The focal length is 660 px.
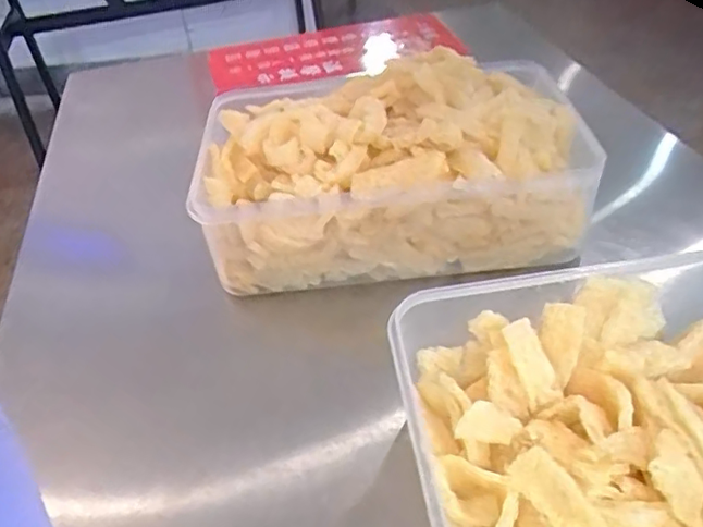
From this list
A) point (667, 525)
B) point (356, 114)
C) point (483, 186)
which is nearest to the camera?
point (667, 525)

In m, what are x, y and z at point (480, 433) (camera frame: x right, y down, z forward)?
(0.081, 0.107, 0.413)

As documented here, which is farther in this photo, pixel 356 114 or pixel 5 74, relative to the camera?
pixel 5 74

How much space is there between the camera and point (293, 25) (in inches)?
101.17

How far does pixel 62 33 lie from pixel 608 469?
9.085 ft

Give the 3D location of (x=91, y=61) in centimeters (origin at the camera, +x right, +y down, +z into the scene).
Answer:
(-104.2, -81.1, 263.7)

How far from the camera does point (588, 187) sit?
55.2cm

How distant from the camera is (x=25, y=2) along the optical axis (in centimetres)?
223.5

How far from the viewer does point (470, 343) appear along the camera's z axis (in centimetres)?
46.9

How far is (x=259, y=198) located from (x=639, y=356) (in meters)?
0.34

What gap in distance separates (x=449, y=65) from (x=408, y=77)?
0.04 meters

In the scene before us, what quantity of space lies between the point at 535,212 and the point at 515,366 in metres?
0.18

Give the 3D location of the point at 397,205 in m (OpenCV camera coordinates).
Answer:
(0.039, -0.049, 0.555)

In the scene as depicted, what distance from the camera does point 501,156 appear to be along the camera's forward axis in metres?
0.58

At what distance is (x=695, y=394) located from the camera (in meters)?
0.42

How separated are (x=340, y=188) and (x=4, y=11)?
2212 mm

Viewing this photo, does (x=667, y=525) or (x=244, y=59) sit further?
(x=244, y=59)

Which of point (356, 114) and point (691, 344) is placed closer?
point (691, 344)

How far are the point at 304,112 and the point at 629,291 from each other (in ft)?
1.06

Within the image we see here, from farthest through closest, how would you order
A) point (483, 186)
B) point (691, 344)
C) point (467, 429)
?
point (483, 186) > point (691, 344) > point (467, 429)

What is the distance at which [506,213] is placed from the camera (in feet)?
1.83

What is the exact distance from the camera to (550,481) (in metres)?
0.38

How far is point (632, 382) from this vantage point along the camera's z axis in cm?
42.2
